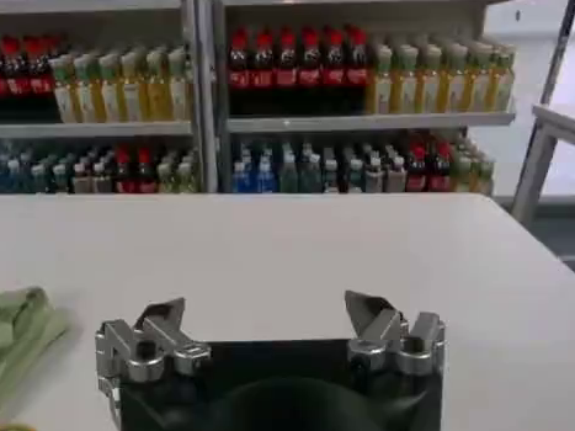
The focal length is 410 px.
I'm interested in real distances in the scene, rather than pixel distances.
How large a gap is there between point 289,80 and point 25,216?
2.967 feet

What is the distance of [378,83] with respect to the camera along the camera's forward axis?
1.25 meters

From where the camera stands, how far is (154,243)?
1.563ft

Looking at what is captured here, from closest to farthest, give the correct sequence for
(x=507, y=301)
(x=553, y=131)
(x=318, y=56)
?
(x=507, y=301), (x=553, y=131), (x=318, y=56)

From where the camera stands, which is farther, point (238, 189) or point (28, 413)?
point (238, 189)

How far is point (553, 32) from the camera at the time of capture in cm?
172.7

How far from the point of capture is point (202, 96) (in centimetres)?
114.3

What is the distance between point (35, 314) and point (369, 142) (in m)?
1.34

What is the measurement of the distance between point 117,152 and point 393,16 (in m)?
1.08

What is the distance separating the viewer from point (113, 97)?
123.9cm

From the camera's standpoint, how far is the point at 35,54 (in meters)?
1.20

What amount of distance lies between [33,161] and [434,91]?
1.36m

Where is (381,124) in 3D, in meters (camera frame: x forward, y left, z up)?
(1.294, -0.288, 0.281)

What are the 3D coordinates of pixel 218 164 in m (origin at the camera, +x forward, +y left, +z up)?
(1.280, 0.220, 0.161)

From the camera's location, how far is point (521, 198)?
1245mm

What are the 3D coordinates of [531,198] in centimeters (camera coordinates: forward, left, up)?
(122.7, -70.2, 4.8)

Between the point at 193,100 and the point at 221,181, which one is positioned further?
the point at 221,181

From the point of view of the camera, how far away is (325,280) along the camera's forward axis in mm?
420

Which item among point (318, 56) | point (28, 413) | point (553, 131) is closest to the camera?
point (28, 413)

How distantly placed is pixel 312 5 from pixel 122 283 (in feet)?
4.30

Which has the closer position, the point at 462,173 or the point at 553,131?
the point at 553,131

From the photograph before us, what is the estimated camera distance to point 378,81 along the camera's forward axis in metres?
1.25

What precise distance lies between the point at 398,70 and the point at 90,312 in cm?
115.3
